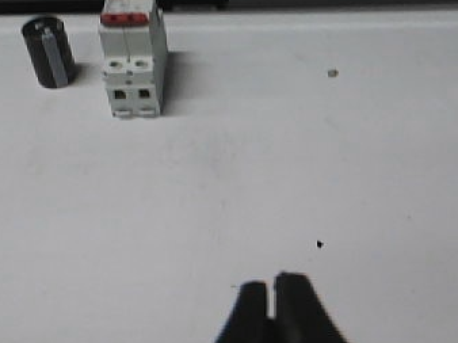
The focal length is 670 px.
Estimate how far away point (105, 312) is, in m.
0.371
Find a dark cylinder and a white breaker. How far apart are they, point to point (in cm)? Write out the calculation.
Dark cylinder: at (44, 34), depth ≈ 47.8 cm
White breaker: at (130, 21), depth ≈ 44.3 cm
Gap in the image plane ≈ 6.9 cm
Depth gap = 47.8 − 44.3 = 3.5 cm
Total distance = √(gap in the image plane² + depth gap²) = √(6.9² + 3.5²) = 7.7 cm
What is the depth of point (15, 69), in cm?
52.2
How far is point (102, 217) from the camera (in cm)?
41.8
